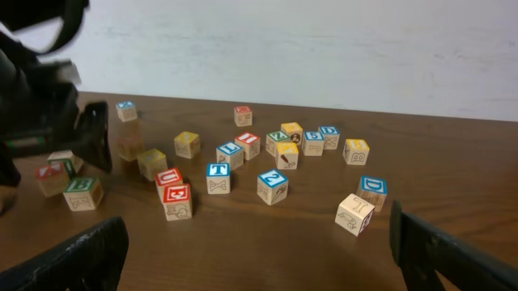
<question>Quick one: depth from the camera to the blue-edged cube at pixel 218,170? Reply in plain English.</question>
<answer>Close to 34.8 centimeters.</answer>
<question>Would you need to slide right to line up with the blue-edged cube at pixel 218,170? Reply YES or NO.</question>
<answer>NO</answer>
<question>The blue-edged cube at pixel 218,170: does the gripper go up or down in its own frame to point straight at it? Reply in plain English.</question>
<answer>The gripper should go down.</answer>
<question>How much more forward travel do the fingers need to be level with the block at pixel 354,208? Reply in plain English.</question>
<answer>17.0 centimeters from the fingertips.</answer>
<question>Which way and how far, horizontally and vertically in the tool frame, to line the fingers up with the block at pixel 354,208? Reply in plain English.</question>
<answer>The gripper should go 11.1 centimeters right and 12.0 centimeters down.</answer>
